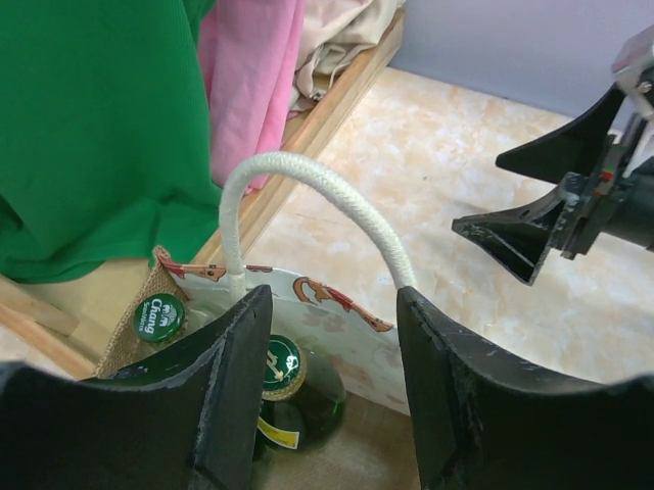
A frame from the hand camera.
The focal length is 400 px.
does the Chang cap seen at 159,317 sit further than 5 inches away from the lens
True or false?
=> True
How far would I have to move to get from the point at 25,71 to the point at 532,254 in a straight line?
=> ~13.9 inches
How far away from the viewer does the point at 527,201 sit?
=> ~17.2 inches
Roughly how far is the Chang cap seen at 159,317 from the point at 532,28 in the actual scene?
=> ~21.5 inches
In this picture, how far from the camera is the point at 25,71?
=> ~9.1 inches
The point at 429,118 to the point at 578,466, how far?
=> ~19.9 inches
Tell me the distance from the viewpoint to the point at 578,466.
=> ~1.7 inches
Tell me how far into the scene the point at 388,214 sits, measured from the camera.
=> ~17.0 inches
